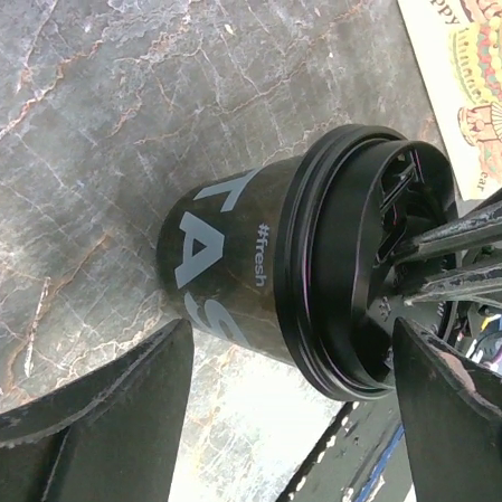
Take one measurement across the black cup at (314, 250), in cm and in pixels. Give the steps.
True size ≈ 8.0 cm
Endpoints: (261, 353), (379, 128)
Apparent size = √((379 − 261)² + (353 − 128)²) = 254 px
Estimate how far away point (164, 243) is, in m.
0.196
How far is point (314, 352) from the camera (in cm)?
13.5
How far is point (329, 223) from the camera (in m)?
0.132
